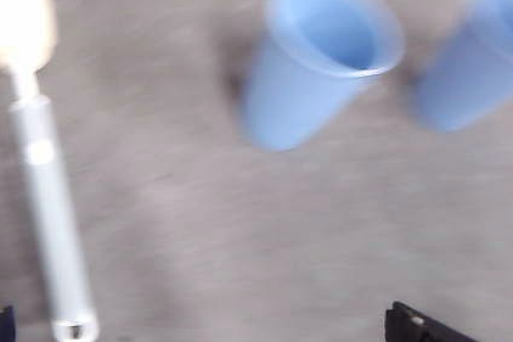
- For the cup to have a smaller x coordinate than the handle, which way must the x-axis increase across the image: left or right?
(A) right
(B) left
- B
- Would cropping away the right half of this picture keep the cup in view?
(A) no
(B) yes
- A
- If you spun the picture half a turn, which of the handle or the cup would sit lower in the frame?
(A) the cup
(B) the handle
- A
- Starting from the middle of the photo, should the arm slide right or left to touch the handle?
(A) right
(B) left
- B
